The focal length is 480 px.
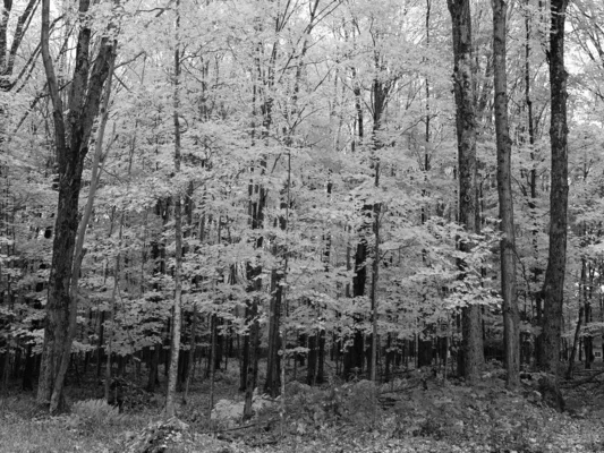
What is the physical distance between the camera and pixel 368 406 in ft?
34.7

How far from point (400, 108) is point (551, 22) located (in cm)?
816

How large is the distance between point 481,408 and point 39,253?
1557cm

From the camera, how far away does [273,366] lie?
1686cm

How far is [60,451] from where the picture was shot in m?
7.36

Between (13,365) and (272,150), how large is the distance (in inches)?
1026

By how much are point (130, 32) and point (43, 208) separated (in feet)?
35.7

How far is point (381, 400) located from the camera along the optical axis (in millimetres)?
11415

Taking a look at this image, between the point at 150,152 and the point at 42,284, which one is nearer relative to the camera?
the point at 150,152

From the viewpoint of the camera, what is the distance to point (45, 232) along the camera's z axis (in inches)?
821

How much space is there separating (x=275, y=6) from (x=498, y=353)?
1162 inches

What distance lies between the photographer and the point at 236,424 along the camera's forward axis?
1176 cm

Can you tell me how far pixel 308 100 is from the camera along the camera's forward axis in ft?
35.6

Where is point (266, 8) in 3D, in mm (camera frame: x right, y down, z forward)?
(-905, -5628, 12449)

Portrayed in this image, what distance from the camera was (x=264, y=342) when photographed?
3367cm

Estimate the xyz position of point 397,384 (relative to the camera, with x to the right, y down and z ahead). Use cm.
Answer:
(276, 459, 1399)

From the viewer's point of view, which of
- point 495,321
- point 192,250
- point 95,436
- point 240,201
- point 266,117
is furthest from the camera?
point 495,321

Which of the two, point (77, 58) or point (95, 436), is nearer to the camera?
point (95, 436)

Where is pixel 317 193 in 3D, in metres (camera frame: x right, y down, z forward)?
(0.48, -1.00, 14.47)

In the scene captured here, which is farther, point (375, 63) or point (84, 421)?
point (375, 63)

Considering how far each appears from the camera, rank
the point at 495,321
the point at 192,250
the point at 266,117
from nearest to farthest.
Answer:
1. the point at 266,117
2. the point at 192,250
3. the point at 495,321

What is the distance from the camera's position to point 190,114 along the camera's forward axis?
1056 cm

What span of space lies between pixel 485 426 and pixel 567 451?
146 cm
